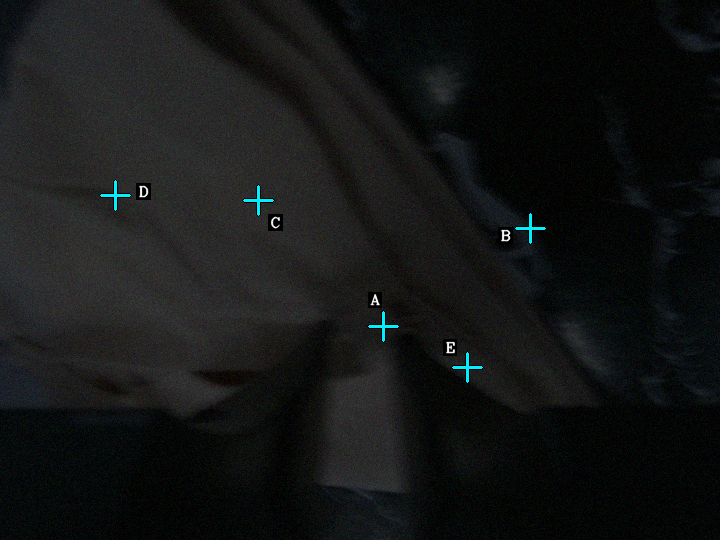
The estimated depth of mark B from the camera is 4.1 inches.
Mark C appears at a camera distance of 5.4 inches.
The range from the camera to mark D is 6.2 inches.
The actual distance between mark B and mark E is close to 2.2 inches.
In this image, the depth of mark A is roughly 5.1 inches.
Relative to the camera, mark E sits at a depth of 5.6 inches.
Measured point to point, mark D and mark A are 4.2 inches apart.
